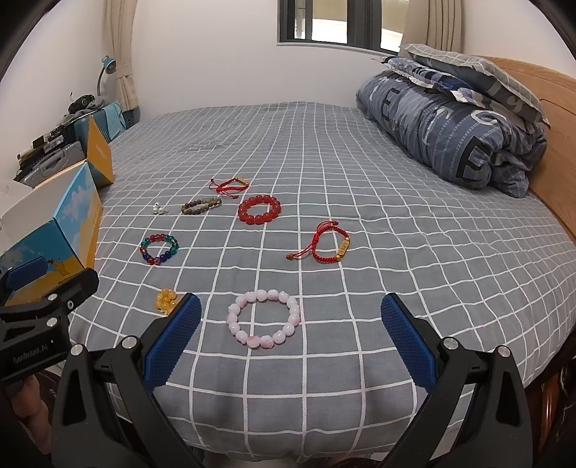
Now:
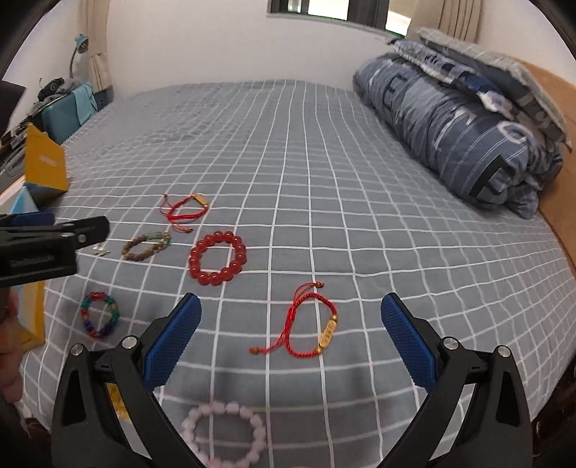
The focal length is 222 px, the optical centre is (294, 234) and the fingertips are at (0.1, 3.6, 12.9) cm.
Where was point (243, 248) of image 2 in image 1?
[278, 203]
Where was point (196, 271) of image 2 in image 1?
[244, 215]
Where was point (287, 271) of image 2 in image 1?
[311, 216]
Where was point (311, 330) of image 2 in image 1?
[331, 247]
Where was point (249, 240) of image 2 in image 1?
[282, 201]
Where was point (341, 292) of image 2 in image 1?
[351, 228]
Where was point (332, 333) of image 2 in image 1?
[346, 247]
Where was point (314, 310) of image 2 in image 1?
[332, 236]
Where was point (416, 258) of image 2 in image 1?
[408, 211]
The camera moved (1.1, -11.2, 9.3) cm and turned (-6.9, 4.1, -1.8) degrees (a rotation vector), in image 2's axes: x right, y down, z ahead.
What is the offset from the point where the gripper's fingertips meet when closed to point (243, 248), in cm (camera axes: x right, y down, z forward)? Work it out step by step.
Match in image 1: (278, 203)
Lens distortion: small
With the camera's turn undone = (278, 203) rotated by (6.9, -4.1, 1.8) degrees = (263, 174)
Shift in y = 174 − 248 = -74 px
Pixels from centre = 174 − 234 = -60 px
Depth = (focal length × move down − pixels from centre × move ahead) ÷ shift = (222 × (-11.2) − (-60) × 9.3) ÷ (-74) = (-2486.4 − (-558)) ÷ (-74) = -1928.4 ÷ (-74) = 26.1 cm
Right of the camera = (x − centre x) × depth ÷ focal length = (243 − 294) × 26.1 ÷ 222 = -6.0 cm
Down from the camera = (y − centre y) × depth ÷ focal length = (248 − 234) × 26.1 ÷ 222 = 1.6 cm
Offset = (right, down, depth) − fingertips = (-6.0, 1.6, 26.1) − (0.1, 3.6, 12.9) = (-6.1, -2.0, 13.2) cm
If I closed now, would that point be between the fingertips? no
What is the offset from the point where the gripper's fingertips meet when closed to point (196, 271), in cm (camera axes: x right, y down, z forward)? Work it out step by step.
Match in image 1: (244, 215)
Lens distortion: small
With the camera's turn undone = (244, 215) rotated by (6.9, -4.1, 1.8) degrees = (227, 185)
Shift in y = 185 − 271 = -86 px
Pixels from centre = 185 − 234 = -49 px
Depth = (focal length × move down − pixels from centre × move ahead) ÷ shift = (222 × (-11.2) − (-49) × 9.3) ÷ (-86) = (-2486.4 − (-455.7)) ÷ (-86) = -2030.7 ÷ (-86) = 23.6 cm
Right of the camera ≈ -11.4 cm
Down from the camera ≈ 4.2 cm
Offset = (right, down, depth) − fingertips = (-11.4, 4.2, 23.6) − (0.1, 3.6, 12.9) = (-11.5, 0.6, 10.7) cm
If I closed now, would that point be between the fingertips? no
